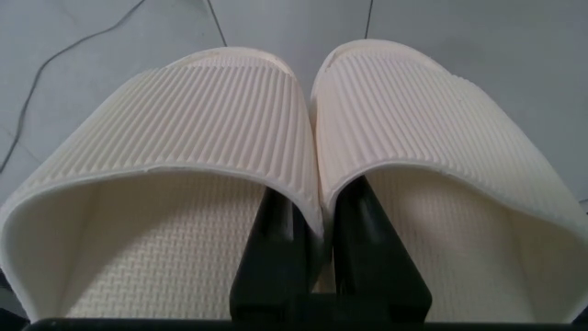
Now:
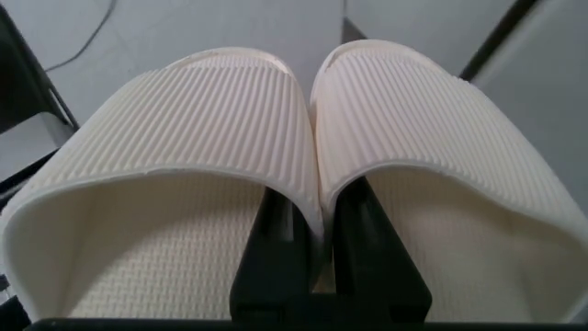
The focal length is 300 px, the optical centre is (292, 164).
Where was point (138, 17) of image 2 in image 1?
[59, 133]
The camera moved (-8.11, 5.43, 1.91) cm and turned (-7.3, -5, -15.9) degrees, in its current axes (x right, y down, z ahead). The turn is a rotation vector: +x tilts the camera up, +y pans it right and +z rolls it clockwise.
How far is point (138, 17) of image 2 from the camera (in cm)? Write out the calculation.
Match in image 1: (59, 133)
Lens distortion: small
Corrected for the turn = (59, 133) rotated by (7.3, 5, 15.9) degrees = (113, 39)
Disparity in x = 113 − 138 = -25 px
Pixels from centre = 113 − 292 = -179 px
Depth = (focal length × move right − pixels from centre × move ahead) / disparity = (300 × (-8.11) − (-179) × 1.91) / (-25) = (-2433 − (-341.89)) / (-25) = -2091.11 / (-25) = 83.6 cm
